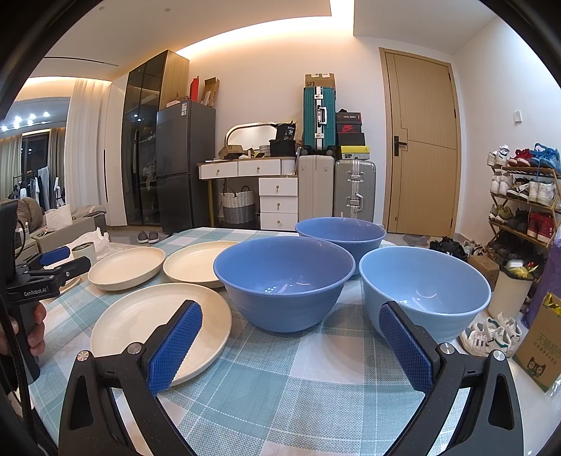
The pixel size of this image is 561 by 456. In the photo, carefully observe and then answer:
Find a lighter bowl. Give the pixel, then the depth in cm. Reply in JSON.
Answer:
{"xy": [424, 291], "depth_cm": 27.6}

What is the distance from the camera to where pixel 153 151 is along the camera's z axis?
2244 millimetres

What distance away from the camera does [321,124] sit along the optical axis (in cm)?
182.0

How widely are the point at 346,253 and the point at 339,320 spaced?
0.097m

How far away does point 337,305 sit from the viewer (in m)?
0.320

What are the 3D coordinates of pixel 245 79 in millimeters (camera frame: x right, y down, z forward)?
(-557, -2056, 2107)

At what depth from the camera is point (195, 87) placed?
6.935ft

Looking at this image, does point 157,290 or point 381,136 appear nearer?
point 157,290

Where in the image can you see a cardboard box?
(540,347)

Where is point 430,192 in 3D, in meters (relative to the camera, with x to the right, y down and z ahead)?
(1.716, -0.600, 2.153)

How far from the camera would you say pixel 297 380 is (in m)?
0.194

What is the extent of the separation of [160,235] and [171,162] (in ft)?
2.907

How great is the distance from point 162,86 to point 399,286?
10.457ft

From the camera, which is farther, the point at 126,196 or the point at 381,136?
the point at 126,196

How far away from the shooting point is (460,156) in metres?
1.887

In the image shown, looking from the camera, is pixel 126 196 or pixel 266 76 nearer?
pixel 266 76

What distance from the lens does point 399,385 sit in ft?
0.563

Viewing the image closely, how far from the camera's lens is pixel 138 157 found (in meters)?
2.317

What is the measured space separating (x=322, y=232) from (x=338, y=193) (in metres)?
1.513
